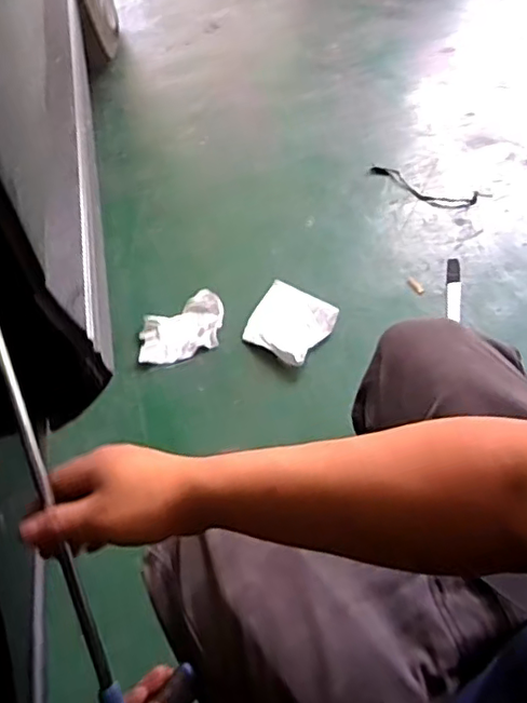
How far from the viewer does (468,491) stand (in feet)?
1.353

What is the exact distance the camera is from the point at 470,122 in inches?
53.28

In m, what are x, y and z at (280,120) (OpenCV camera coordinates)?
(0.039, -0.565, 1.415)

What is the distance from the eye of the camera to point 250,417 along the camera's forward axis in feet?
3.476

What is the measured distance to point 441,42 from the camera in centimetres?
157.1

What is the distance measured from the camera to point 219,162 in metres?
1.377

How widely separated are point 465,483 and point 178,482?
0.668ft

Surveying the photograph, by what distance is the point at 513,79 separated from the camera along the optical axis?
141.5 centimetres

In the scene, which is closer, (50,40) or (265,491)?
(265,491)

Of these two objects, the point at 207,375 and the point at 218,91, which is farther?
the point at 218,91

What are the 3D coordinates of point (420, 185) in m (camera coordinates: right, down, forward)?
(0.345, -0.368, 1.290)

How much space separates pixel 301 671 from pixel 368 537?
159 mm

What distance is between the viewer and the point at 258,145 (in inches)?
54.73

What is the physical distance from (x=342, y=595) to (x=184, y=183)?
1.011 metres

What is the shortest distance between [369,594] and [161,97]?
4.237 feet

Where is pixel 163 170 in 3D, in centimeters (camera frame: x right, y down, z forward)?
(-23.1, -42.2, 137.0)

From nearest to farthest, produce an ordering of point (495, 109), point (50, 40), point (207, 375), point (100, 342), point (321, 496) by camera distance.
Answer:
point (321, 496) → point (100, 342) → point (50, 40) → point (207, 375) → point (495, 109)

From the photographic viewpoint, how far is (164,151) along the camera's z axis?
1394mm

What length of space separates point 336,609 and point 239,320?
0.654 metres

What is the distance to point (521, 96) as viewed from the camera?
1.373m

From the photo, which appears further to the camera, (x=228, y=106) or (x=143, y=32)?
(x=143, y=32)

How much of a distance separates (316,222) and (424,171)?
0.282m

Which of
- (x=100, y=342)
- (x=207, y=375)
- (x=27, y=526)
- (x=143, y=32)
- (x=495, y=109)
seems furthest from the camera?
(x=143, y=32)
